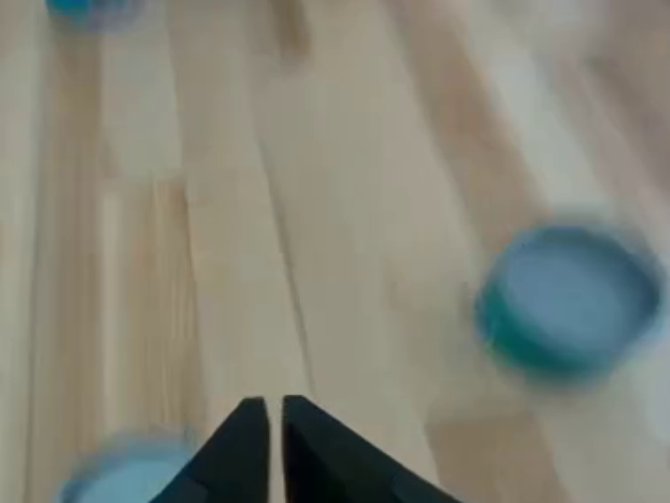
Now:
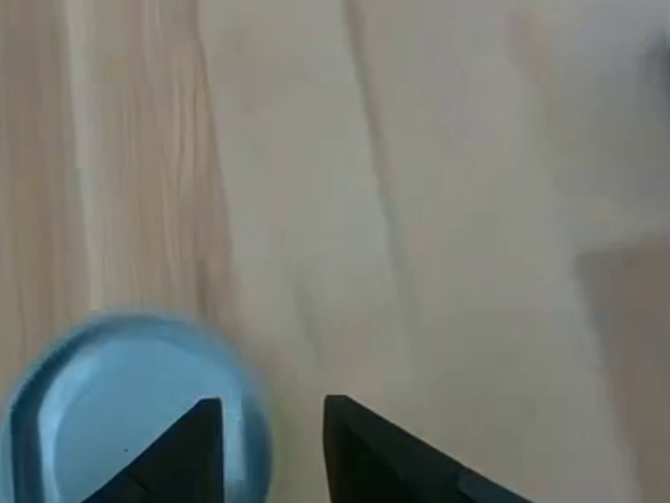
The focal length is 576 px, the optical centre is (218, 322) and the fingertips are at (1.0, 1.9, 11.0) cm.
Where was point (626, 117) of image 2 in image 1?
[447, 335]
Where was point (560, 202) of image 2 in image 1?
[411, 386]
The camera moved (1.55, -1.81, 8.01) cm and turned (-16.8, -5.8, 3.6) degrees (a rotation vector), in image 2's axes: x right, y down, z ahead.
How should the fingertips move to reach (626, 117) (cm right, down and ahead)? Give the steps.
Same point in image 1: (447, 335)
Lens distortion: small
With the camera's turn undone = (447, 335) rotated by (16.8, 5.8, -3.6) degrees = (524, 140)
Shift in x = 524 − 626 = -102 px
Pixels from centre = 524 − 218 = 306 px
Depth = (focal length × move right − pixels from centre × move ahead) ÷ shift = (576 × 1.55 − 306 × 8.01) ÷ (-102) = (892.8 − 2451.06) ÷ (-102) = -1558.26 ÷ (-102) = 15.3 cm
Right of the camera ≈ 11.0 cm
Down from the camera ≈ -5.5 cm
Offset = (right, down, depth) − fingertips = (11.0, -5.5, 15.3) − (1.0, 1.9, 11.0) = (10.0, -7.4, 4.3) cm
Would the fingertips close on that exact spot? no
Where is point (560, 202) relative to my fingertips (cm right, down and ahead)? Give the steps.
Same point in image 1: (411, 386)
Lens distortion: small
With the camera's turn undone = (411, 386) rotated by (16.8, 5.8, -3.6) degrees = (480, 200)
Shift in x = 480 − 560 = -80 px
Pixels from centre = 480 − 218 = 262 px
Depth = (focal length × move right − pixels from centre × move ahead) ÷ shift = (576 × 1.55 − 262 × 8.01) ÷ (-80) = (892.8 − 2098.62) ÷ (-80) = -1205.82 ÷ (-80) = 15.1 cm
Right of the camera = (x − centre x) × depth ÷ focal length = (560 − 218) × 15.1 ÷ 576 = 9.0 cm
Down from the camera = (y − centre y) × depth ÷ focal length = (202 − 322) × 15.1 ÷ 576 = -3.1 cm
Offset = (right, down, depth) − fingertips = (9.0, -3.1, 15.1) − (1.0, 1.9, 11.0) = (8.0, -5.0, 4.1) cm
Would the fingertips close on that exact spot? no
